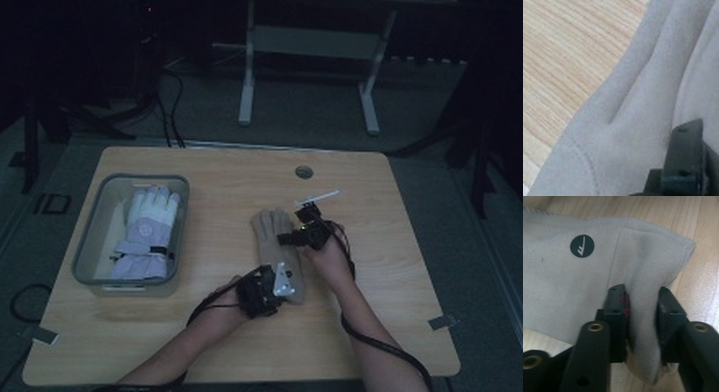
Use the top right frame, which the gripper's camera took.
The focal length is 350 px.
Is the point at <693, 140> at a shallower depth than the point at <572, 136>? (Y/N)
Y
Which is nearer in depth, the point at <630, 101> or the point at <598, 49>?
the point at <630, 101>
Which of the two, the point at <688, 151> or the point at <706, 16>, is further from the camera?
the point at <706, 16>
